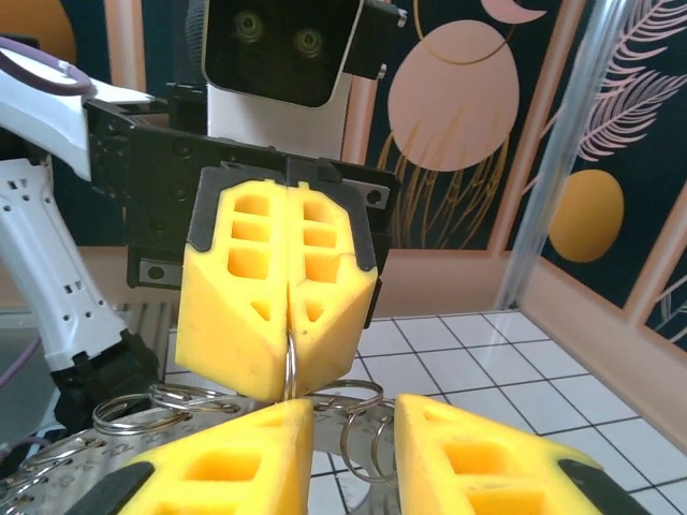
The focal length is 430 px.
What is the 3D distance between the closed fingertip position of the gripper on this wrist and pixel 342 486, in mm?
448

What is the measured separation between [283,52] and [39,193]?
0.372 metres

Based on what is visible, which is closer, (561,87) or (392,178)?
(392,178)

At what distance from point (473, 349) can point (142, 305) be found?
0.595 metres

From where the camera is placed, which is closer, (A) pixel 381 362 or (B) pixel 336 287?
(B) pixel 336 287

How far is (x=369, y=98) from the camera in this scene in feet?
2.293

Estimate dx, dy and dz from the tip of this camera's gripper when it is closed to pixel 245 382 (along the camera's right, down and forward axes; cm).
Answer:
(-2.5, -0.7, 0.4)

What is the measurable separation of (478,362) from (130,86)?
69.2 cm

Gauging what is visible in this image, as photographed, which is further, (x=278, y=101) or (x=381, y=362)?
(x=381, y=362)

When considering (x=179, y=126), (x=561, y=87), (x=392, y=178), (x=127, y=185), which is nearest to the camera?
(x=127, y=185)

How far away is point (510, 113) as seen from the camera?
78.1 cm

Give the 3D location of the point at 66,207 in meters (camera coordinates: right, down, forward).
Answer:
(-0.425, -0.083, 0.644)

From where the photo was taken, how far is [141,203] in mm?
146

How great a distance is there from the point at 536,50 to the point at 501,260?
41.7cm

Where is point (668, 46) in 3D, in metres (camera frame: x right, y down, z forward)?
(0.506, -0.335, 0.655)

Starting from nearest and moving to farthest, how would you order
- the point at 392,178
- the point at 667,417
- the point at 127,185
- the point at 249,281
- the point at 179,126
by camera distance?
the point at 249,281, the point at 127,185, the point at 392,178, the point at 179,126, the point at 667,417

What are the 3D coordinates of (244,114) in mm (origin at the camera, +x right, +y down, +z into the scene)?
(-36, -54, 154)

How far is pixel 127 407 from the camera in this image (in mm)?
411

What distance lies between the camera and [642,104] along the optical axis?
694mm

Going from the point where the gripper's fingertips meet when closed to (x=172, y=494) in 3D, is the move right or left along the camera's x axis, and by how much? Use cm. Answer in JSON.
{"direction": "left", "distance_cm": 2.6}

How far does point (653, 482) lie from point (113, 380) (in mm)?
663

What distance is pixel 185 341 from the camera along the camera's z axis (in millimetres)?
107

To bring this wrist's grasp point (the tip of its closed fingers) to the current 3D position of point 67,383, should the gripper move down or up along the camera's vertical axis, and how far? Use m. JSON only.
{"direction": "down", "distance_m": 0.080}

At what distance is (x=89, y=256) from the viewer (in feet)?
2.252

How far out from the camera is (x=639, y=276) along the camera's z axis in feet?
2.300

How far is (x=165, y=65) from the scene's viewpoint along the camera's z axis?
1.949 feet

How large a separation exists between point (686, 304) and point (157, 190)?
76.5cm
